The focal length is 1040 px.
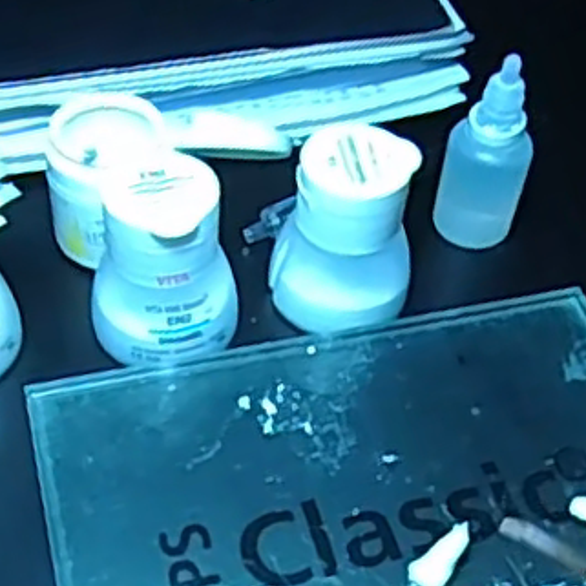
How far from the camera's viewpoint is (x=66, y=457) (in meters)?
0.323

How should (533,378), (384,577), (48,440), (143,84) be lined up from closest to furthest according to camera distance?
1. (384,577)
2. (48,440)
3. (533,378)
4. (143,84)

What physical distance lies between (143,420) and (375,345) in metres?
0.084

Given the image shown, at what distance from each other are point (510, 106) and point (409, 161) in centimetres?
5.1

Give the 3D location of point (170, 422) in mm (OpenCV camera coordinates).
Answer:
(-40, 42, 335)

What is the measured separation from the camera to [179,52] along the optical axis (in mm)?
412

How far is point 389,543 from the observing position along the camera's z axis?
31.1 centimetres

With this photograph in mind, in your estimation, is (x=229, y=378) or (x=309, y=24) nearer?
(x=229, y=378)

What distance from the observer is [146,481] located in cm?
32.0

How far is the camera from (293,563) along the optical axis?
0.303 meters

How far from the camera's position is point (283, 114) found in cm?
43.6

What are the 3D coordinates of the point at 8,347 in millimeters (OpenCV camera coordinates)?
(-95, 18, 344)

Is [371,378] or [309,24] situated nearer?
[371,378]

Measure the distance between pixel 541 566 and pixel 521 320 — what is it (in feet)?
0.327

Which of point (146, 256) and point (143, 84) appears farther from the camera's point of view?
point (143, 84)

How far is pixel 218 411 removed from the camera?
338 millimetres

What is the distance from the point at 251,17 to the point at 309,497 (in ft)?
0.690

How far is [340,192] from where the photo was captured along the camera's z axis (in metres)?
0.335

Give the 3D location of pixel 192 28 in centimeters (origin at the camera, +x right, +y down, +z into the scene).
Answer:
(-4.0, -10.6, 42.3)

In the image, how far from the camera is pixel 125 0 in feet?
1.395

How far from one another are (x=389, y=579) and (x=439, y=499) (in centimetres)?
3.5

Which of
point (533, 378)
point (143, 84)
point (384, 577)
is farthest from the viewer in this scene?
point (143, 84)

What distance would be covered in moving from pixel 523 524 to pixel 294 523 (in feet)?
0.228
